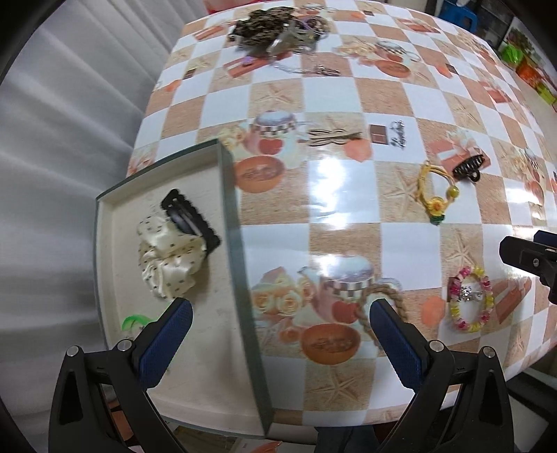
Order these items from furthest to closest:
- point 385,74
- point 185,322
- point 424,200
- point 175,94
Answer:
1. point 175,94
2. point 385,74
3. point 424,200
4. point 185,322

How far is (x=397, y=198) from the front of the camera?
18.2 centimetres

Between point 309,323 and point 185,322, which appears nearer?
point 185,322

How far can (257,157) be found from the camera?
213mm

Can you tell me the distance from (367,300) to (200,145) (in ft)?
0.71

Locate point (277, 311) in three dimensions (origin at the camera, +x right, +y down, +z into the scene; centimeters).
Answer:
(-0.3, 6.6, 18.8)

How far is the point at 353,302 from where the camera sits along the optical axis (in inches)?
6.95

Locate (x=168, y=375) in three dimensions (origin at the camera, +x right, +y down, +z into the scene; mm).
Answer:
(-136, 167, 196)

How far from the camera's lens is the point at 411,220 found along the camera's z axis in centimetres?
17.7

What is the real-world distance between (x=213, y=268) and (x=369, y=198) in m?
0.16

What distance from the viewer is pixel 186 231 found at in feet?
0.68

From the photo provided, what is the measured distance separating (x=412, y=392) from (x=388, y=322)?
0.531 feet

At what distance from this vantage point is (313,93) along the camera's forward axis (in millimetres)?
212

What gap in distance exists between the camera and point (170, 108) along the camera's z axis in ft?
0.83

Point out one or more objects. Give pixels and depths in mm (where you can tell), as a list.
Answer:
- cream tray (239, 264): 185 mm
- black hair clip (189, 217): 206 mm
- thin clip (331, 137): 199 mm
- dotted scrunchie (166, 261): 159 mm
- braided brown bracelet (398, 296)
- green bangle (134, 321)

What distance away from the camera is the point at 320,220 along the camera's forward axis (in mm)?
193

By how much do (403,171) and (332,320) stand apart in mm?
160

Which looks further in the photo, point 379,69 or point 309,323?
point 379,69
